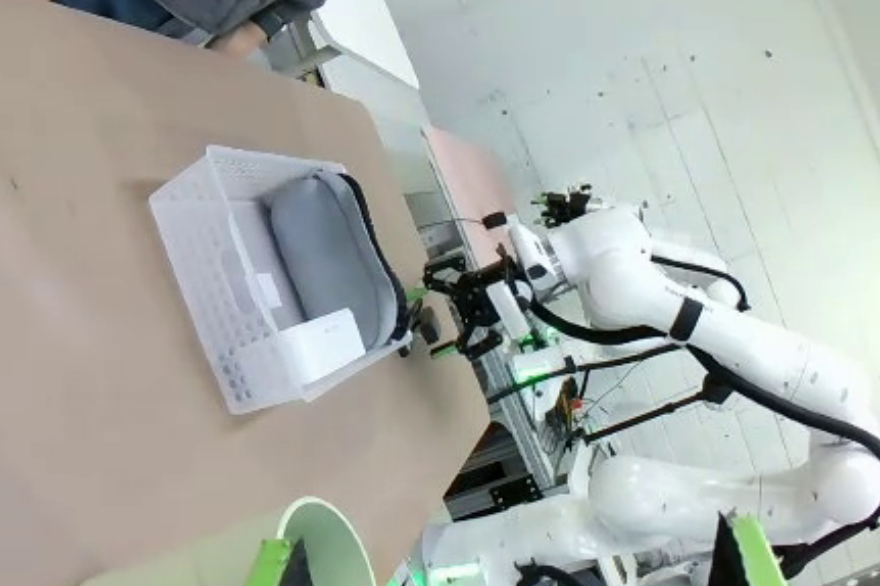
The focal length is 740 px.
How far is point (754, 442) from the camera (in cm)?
328.2
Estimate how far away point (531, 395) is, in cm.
218.1
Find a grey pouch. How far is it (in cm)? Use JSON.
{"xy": [325, 241], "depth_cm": 73.3}
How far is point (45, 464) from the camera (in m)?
0.38
